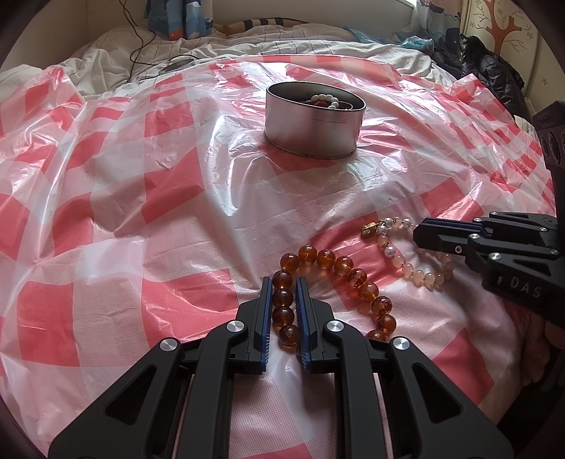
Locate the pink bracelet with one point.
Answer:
[388, 252]

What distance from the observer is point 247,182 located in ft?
0.489

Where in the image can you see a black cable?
[141, 42]

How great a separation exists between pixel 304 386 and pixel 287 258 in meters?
0.072

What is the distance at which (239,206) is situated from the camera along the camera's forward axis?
0.139 metres

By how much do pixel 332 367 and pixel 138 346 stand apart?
0.087 metres

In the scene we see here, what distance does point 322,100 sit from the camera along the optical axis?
200mm

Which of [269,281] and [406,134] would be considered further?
[406,134]

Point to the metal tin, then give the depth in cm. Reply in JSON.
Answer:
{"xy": [310, 130], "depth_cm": 16.3}

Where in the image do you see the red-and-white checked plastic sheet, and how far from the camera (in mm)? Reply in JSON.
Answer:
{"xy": [176, 197], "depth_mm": 143}

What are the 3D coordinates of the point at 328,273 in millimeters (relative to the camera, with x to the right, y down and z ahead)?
(28, 26, 126)

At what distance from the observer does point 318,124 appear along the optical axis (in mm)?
157

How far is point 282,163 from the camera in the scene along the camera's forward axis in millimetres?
168

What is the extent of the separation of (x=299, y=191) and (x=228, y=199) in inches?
1.97

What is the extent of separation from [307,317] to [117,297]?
0.101 meters

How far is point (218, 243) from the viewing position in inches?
5.06

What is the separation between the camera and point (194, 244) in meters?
0.126

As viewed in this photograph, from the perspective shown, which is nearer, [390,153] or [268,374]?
[268,374]

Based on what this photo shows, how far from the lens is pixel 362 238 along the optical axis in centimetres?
14.1

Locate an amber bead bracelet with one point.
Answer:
(334, 259)

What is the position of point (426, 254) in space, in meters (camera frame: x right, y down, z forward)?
(0.103, 0.018, 0.129)

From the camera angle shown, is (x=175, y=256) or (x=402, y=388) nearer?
(x=402, y=388)
